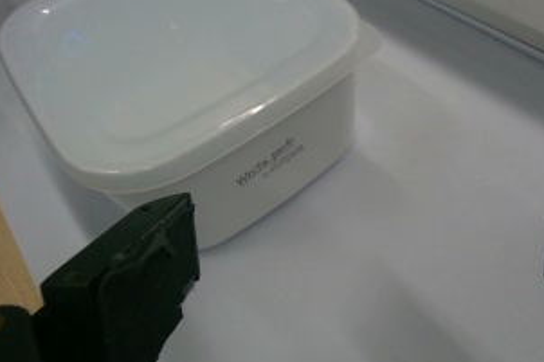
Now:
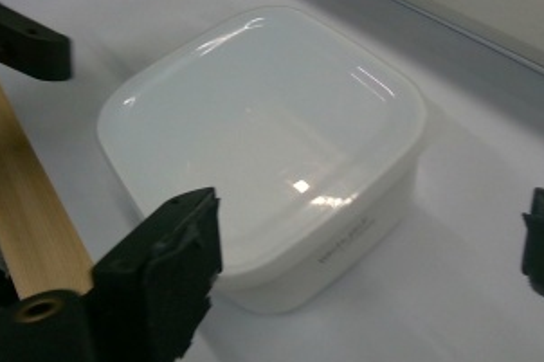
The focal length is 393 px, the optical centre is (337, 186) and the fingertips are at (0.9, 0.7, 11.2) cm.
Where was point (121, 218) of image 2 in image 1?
[37, 160]
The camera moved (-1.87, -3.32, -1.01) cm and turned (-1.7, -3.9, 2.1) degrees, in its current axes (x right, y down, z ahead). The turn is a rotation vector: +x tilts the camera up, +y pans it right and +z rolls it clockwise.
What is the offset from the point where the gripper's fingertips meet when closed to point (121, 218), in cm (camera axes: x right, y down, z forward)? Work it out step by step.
Match in image 1: (37, 160)
Lens distortion: small
With the camera's turn undone = (37, 160) rotated by (1.7, 3.9, -2.1) degrees = (76, 160)
Parallax in y = 160 - 218 = -58 px
Pixels from centre = 160 - 186 = -26 px
Depth = (focal length * move down - pixels from centre * move ahead) / parallax = (393 * (-3.32) - (-26) * (-1.01)) / (-58) = (-1304.76 - 26.26) / (-58) = -1331.02 / (-58) = 22.9 cm
Right of the camera = (x - centre x) * depth / focal length = (121 - 337) * 22.9 / 393 = -12.6 cm
Down from the camera = (y - centre y) * depth / focal length = (218 - 186) * 22.9 / 393 = 1.9 cm
From the fingertips = (right, down, depth) - fingertips = (-12.6, 1.9, 22.9) - (0.9, 0.7, 11.2) = (-13.5, 1.2, 11.7) cm
Between the fingers? no
